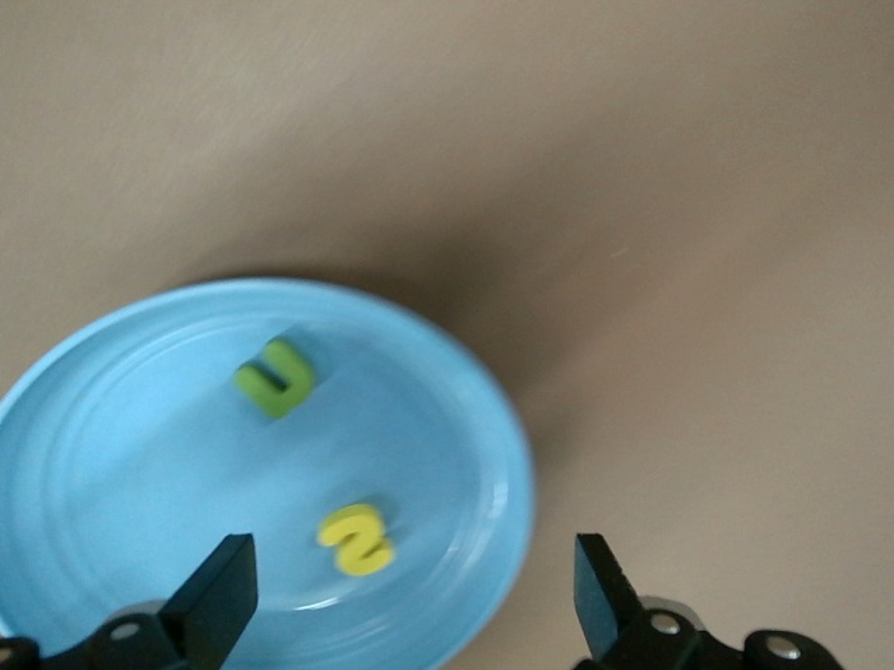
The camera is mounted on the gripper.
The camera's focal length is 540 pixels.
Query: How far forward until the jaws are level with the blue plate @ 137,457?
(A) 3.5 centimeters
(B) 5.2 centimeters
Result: (A)
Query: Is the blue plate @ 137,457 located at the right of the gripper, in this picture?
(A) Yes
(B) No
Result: (B)
